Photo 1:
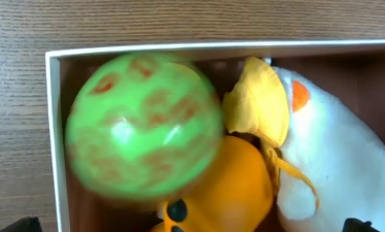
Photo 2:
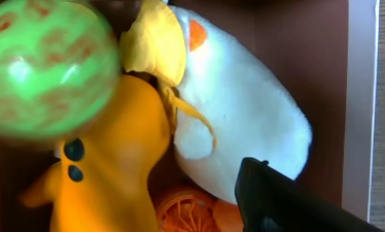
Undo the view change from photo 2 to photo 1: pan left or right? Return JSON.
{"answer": "right"}

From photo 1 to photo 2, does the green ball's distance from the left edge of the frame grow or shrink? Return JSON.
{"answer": "shrink"}

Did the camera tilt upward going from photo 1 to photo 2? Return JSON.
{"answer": "no"}

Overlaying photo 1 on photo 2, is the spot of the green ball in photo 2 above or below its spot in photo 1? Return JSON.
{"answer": "above"}

